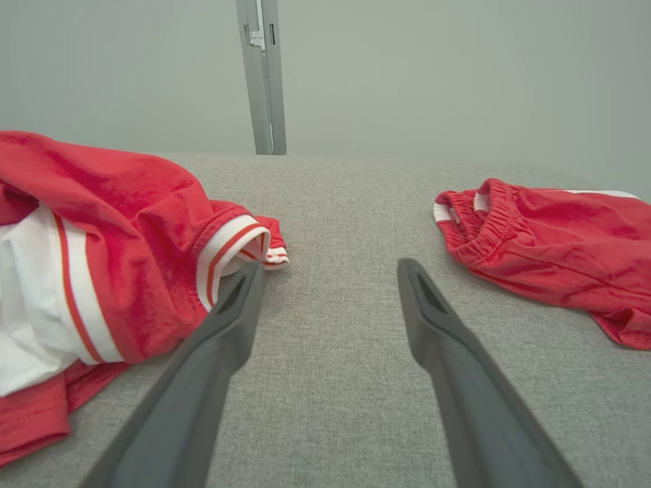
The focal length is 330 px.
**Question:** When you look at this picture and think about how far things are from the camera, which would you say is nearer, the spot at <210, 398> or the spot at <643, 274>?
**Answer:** spot at <210, 398>

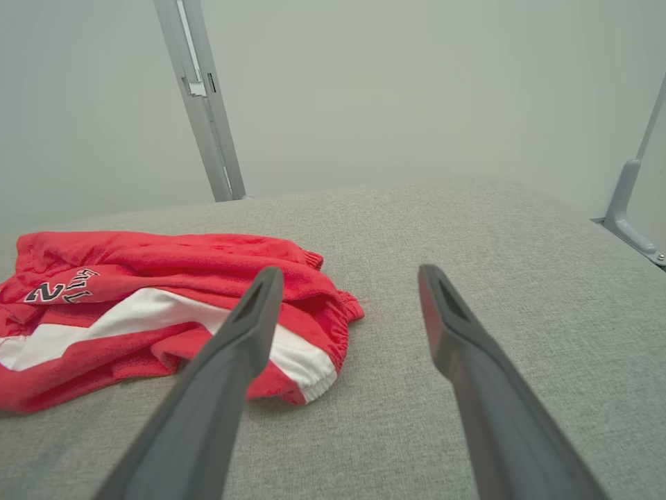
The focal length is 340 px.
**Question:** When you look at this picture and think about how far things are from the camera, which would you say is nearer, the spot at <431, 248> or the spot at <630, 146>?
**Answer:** spot at <431, 248>

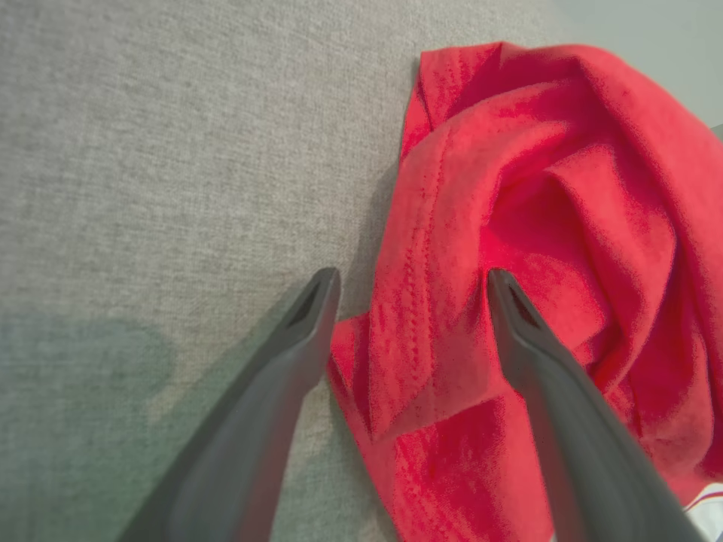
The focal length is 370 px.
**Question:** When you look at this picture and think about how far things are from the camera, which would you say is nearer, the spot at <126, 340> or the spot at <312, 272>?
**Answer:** spot at <126, 340>

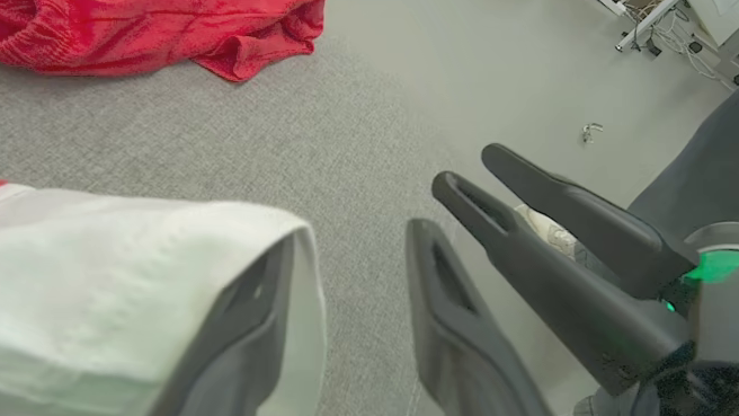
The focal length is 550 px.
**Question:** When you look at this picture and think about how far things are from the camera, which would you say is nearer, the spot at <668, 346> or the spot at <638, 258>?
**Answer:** spot at <668, 346>

